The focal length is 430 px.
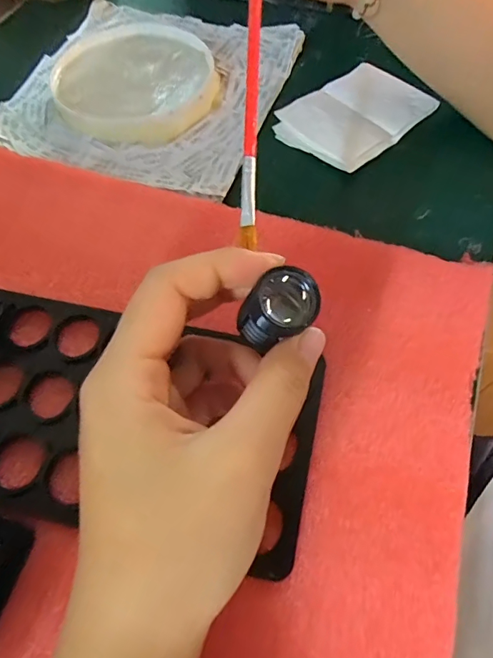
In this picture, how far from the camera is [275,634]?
0.16 m

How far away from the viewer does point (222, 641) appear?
155 mm

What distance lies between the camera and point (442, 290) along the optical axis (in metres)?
0.23

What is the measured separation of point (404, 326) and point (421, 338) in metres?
0.01

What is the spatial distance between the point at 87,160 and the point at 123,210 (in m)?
0.06

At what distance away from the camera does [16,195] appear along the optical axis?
0.891 feet

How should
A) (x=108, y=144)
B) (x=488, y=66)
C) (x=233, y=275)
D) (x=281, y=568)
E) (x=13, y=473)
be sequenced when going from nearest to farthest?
(x=233, y=275), (x=281, y=568), (x=13, y=473), (x=488, y=66), (x=108, y=144)

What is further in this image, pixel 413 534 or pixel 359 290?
pixel 359 290

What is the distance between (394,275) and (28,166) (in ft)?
0.79

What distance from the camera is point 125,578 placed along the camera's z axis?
119mm

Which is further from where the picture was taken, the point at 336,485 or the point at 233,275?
the point at 336,485

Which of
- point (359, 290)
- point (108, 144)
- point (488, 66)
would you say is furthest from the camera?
point (108, 144)

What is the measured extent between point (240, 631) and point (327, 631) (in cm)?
3.3

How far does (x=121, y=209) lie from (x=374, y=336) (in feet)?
0.56

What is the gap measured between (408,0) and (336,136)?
8.0 cm

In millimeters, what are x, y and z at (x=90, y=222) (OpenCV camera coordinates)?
(-95, -65, 263)

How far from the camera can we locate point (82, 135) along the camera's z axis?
0.30 meters

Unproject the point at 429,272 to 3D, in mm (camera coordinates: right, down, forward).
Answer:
(99, -31, 233)

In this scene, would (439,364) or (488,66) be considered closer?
(439,364)

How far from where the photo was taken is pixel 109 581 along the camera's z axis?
0.12m

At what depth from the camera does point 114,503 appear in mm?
125

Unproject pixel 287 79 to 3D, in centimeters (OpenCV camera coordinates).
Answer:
(3.2, -19.5, 33.5)

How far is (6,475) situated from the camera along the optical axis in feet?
0.63
